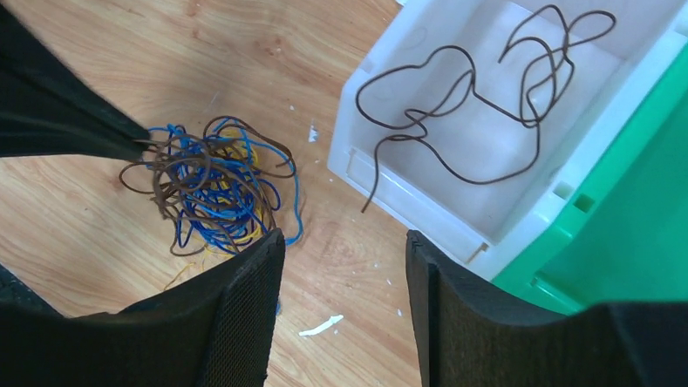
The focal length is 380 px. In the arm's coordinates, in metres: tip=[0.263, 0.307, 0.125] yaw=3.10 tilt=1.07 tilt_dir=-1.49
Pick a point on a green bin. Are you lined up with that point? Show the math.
Green bin: at (635, 244)
Where the gripper would land if lowered straight down: (386, 248)
Gap right in the picture ≈ 0.150 m
Gap up in the picture ≈ 0.002 m
Picture right, in the arm's axes = (cos(yaw), sin(yaw)) = (cos(3.10), sin(3.10)) = (-0.999, 0.042)
Picture up, in the arm's axes = (-sin(yaw), cos(yaw)) = (-0.042, -0.999)
Move = gap right × picture right + gap up × picture up = 0.150 × (-0.999, 0.042) + 0.002 × (-0.042, -0.999) = (-0.150, 0.004) m
Goal = tip + move = (0.263, 0.307) + (-0.150, 0.004) = (0.113, 0.311) m
Distance to move = √((-0.150)² + 0.004²) = 0.150 m
Lined up (within 0.02 m)? 0.150 ≥ 0.02, so no
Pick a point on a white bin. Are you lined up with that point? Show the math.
White bin: at (656, 13)
Where the gripper would land if lowered straight down: (386, 248)
Gap right in the picture ≈ 0.149 m
Gap up in the picture ≈ 0.118 m
Picture right, in the arm's axes = (cos(yaw), sin(yaw)) = (cos(3.10), sin(3.10)) = (-0.999, 0.042)
Picture up, in the arm's axes = (-sin(yaw), cos(yaw)) = (-0.042, -0.999)
Move = gap right × picture right + gap up × picture up = 0.149 × (-0.999, 0.042) + 0.118 × (-0.042, -0.999) = (-0.154, -0.112) m
Goal = tip + move = (0.263, 0.307) + (-0.154, -0.112) = (0.109, 0.195) m
Distance to move = √((-0.154)² + (-0.112)²) = 0.190 m
Lined up (within 0.02 m)? 0.190 ≥ 0.02, so no
